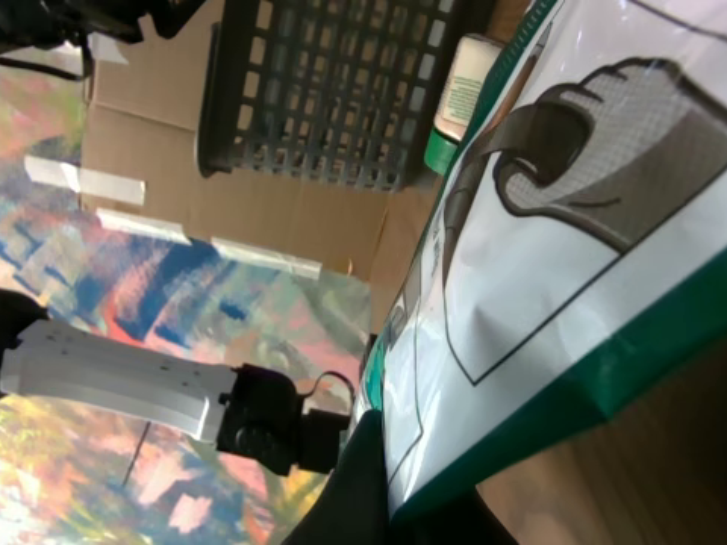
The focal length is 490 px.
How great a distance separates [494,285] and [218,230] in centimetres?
101.0

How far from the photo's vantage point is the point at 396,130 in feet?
1.877

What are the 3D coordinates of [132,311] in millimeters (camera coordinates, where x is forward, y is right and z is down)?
(1104, -504, 85)

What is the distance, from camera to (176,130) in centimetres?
93.8

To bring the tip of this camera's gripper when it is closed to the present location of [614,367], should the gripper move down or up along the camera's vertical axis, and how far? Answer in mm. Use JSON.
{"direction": "up", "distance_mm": 24}

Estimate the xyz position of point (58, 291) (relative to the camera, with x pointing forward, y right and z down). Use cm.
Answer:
(108.9, -65.5, 4.1)

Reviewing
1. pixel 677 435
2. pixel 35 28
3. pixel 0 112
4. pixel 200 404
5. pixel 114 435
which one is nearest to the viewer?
pixel 677 435

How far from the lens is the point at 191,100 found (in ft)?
2.991

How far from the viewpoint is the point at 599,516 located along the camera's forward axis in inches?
6.72

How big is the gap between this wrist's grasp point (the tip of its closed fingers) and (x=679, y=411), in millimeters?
107

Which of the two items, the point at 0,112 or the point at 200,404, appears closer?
the point at 200,404

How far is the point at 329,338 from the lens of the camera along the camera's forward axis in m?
1.127

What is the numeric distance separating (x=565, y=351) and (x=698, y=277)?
0.053 ft

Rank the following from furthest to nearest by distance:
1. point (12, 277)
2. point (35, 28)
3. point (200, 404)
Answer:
point (12, 277) > point (200, 404) > point (35, 28)

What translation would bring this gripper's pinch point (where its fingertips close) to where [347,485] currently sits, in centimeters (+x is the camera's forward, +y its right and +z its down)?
(-3.0, -0.7, -0.6)

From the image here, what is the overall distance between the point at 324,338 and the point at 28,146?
2.296 ft

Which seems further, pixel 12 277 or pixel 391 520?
pixel 12 277

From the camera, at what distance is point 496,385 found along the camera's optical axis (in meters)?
0.063

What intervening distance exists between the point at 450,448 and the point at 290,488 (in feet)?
4.530

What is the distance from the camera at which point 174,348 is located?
1.135m

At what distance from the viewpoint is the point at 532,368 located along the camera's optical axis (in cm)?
5.9

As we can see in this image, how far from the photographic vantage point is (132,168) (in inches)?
38.36

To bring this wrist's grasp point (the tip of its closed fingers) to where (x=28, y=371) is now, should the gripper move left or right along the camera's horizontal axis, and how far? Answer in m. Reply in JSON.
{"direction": "left", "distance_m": 0.296}

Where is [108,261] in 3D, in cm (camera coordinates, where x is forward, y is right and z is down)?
(106.1, -53.5, -2.4)

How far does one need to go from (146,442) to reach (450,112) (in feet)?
4.096

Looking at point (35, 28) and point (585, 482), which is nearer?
point (585, 482)

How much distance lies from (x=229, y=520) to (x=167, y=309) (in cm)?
64.9
